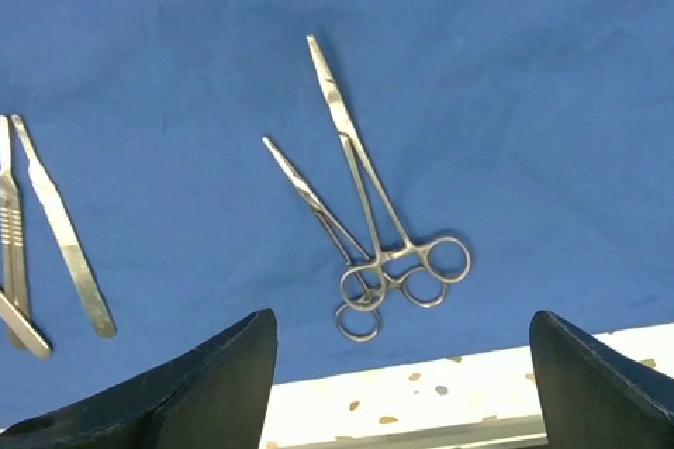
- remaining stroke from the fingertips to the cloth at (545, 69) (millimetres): 141
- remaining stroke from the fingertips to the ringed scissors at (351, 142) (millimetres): 123
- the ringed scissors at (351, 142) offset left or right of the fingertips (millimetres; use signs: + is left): 25
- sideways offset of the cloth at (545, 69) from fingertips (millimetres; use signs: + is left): -62
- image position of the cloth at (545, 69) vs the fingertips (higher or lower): higher
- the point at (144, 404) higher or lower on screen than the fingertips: lower
